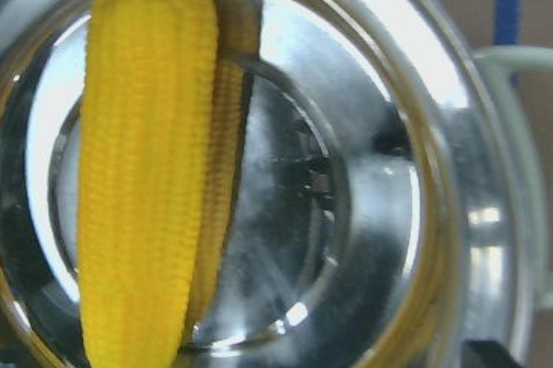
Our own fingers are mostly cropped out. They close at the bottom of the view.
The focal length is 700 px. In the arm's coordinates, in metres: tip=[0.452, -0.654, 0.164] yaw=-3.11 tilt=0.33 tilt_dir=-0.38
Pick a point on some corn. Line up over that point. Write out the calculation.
Corn: at (150, 52)
Where the gripper would land: (319, 255)
Offset right in the image ≈ -0.049 m
Offset up in the image ≈ 0.081 m
Image right, in the arm's axes = (cos(yaw), sin(yaw)) = (cos(-3.11), sin(-3.11)) = (-1.000, -0.032)
Image up, in the arm's axes = (-sin(yaw), cos(yaw)) = (0.032, -1.000)
Move = offset right × image right + offset up × image up = -0.049 × (-1.000, -0.032) + 0.081 × (0.032, -1.000) = (0.052, -0.079) m
Goal = tip + move = (0.452, -0.654) + (0.052, -0.079) = (0.504, -0.733) m
Length of the move = √(0.052² + (-0.079)²) = 0.095 m
Lined up before moving (within 0.02 m)? 0.095 ≥ 0.02, so no
